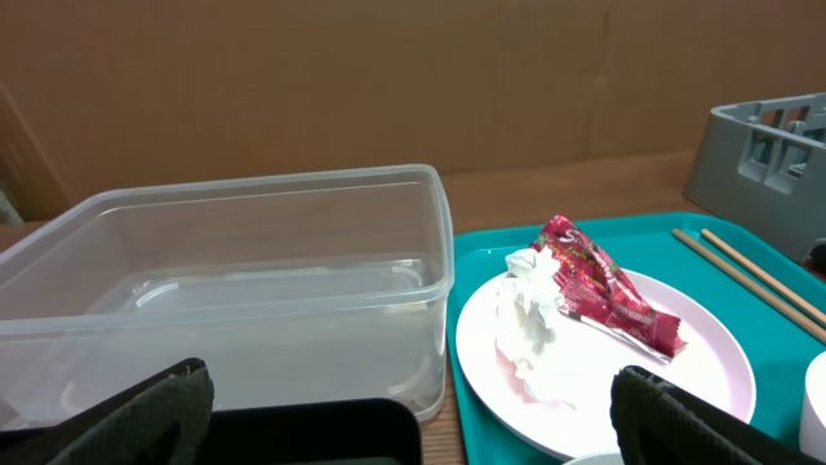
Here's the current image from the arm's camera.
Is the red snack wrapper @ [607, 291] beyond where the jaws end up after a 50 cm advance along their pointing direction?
Nope

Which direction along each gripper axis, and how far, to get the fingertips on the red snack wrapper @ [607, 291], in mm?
150 mm right, 110 mm down and 202 mm forward

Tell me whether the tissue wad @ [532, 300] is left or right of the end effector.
Right

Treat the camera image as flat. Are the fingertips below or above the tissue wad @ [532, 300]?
Below

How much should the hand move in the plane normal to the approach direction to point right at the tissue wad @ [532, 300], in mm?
82 mm right and 97 mm down

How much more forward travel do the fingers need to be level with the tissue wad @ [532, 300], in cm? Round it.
About 17 cm

